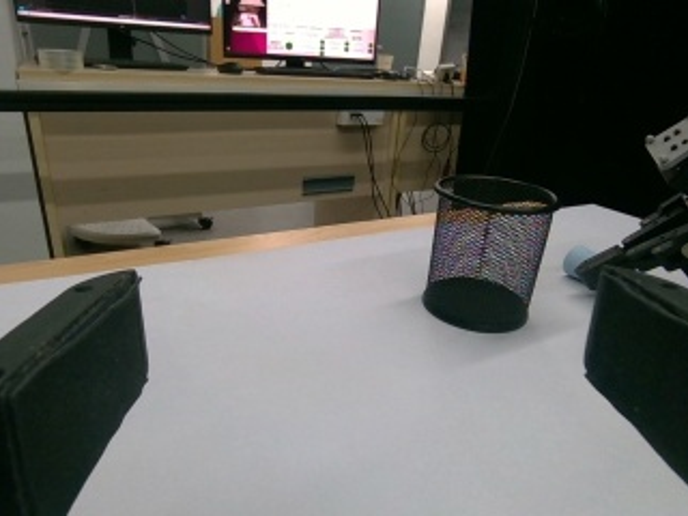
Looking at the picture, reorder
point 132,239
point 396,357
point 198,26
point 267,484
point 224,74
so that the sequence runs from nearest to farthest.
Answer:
1. point 267,484
2. point 396,357
3. point 224,74
4. point 198,26
5. point 132,239

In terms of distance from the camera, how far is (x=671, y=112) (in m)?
1.294

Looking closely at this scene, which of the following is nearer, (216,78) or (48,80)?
(48,80)

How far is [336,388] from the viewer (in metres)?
0.281

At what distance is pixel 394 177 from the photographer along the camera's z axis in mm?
1814

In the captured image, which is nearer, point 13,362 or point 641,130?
point 13,362

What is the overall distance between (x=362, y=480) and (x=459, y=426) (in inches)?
2.69

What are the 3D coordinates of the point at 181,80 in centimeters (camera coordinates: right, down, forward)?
(-45.4, -49.5, 127.4)

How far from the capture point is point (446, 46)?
5.385 meters

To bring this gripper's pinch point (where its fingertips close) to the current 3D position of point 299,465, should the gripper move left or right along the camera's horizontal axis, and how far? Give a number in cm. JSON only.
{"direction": "left", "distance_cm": 2.4}

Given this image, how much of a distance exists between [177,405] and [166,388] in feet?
0.059

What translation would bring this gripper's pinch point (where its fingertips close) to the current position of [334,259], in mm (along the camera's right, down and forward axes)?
(-13, -6, 351)

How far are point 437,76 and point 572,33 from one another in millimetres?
495

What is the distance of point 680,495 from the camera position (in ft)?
0.752

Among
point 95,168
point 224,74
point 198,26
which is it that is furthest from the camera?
point 198,26

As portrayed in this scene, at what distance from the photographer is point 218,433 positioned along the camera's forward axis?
238 mm

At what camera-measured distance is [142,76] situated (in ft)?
4.033

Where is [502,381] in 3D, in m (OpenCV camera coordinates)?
(0.099, 0.078, 0.301)

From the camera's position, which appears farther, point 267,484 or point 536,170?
point 536,170

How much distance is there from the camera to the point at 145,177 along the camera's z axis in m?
1.371

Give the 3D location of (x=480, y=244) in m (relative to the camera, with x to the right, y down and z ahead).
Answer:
(0.094, -0.010, 0.330)

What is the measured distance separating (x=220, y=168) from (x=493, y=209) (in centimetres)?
128.8

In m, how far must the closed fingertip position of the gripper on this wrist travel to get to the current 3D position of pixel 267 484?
0.143

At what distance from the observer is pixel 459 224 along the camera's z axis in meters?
0.333

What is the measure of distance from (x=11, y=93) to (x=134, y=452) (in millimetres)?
938

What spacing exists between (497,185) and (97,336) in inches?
14.16

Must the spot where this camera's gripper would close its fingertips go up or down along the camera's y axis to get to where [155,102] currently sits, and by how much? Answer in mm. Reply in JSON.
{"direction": "up", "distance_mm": 355}
